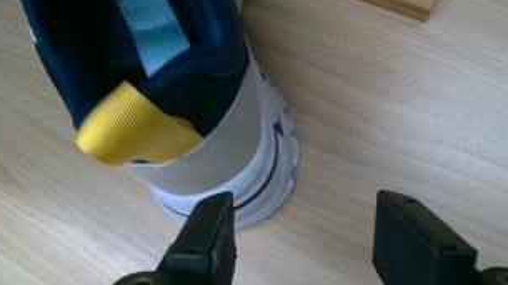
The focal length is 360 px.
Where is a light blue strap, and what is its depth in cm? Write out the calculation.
Location: (137, 14)
Edges: (132, 35), (175, 17)
Size in the image = √((175 - 132)² + (35 - 17)²) = 47 px
Physical size ≈ 1.9 cm
Depth = focal length × physical size / size in the image = 360 × 1.9 / 47 = 14.6 cm
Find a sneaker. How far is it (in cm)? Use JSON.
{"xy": [174, 100], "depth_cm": 10.2}
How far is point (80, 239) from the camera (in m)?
0.205
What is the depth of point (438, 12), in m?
0.193
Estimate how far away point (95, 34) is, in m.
0.149
